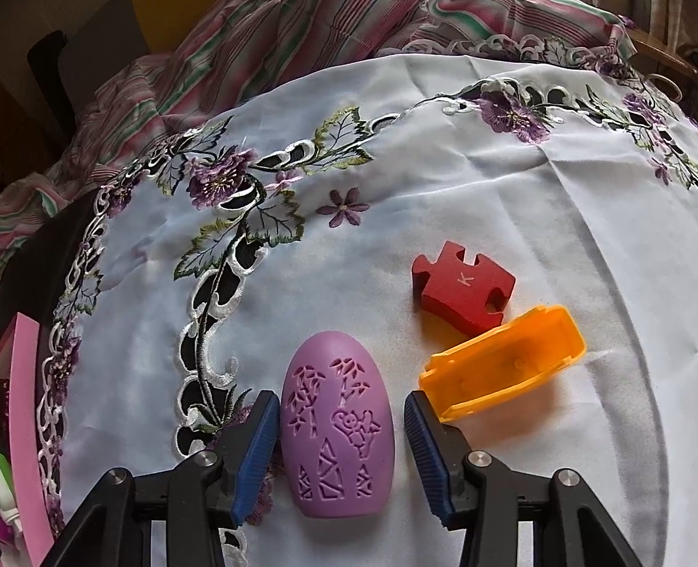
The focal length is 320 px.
What depth would a depth sensor at the camera report for the red puzzle block near [462, 287], in inches? Number only.
Answer: 5.1
What depth would a depth sensor at the camera report for the embroidered white tablecloth near [452, 184], in inches? Number only.
Answer: 6.9
What depth would a depth sensor at the camera report for the orange open case near [503, 360], in inches? Number only.
Answer: 4.4
